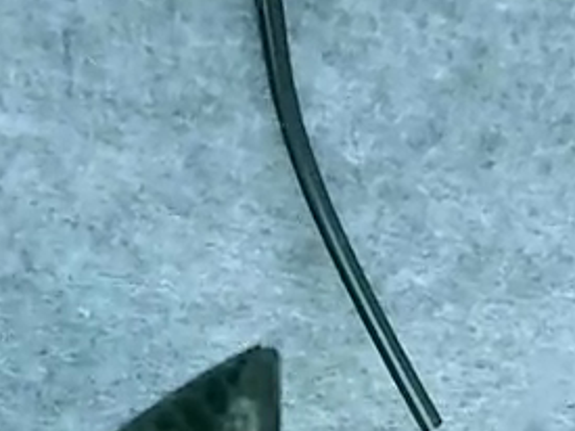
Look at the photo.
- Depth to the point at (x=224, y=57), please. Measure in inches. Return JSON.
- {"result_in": 7.1}
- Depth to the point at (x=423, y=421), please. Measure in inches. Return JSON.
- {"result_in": 7.5}
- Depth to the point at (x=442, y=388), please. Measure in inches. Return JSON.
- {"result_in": 8.4}
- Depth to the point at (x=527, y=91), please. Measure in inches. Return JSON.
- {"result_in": 7.0}
